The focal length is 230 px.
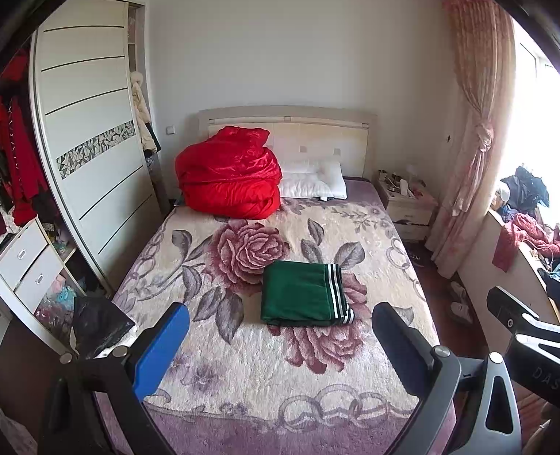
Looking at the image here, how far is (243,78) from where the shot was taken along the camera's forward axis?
1.389 meters

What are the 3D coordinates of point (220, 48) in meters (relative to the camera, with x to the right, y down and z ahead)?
(-0.431, -1.340, 1.246)

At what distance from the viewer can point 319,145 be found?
1.566 metres

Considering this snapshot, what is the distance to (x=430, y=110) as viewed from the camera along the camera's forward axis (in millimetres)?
1365

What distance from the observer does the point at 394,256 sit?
1003mm

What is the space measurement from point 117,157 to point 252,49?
124.4 centimetres

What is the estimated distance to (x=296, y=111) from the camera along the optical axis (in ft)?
4.764

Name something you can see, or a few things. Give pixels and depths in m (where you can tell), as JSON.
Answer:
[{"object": "white pillow", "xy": [314, 180], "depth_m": 1.480}, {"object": "bed", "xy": [241, 377], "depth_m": 0.565}, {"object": "bundled red quilt", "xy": [228, 180], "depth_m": 1.165}, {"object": "wardrobe", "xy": [88, 144]}]

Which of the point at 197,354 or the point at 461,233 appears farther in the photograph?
the point at 461,233

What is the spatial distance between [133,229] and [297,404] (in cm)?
167.5

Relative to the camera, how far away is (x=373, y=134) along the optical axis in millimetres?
1509

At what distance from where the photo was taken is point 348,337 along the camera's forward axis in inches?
26.74

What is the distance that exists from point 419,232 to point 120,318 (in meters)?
2.004

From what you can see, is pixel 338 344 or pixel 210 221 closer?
pixel 338 344

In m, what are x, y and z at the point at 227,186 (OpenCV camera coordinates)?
(-0.277, -0.216, 1.157)

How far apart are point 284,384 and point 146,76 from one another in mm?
2138

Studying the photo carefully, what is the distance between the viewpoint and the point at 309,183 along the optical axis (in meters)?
1.464
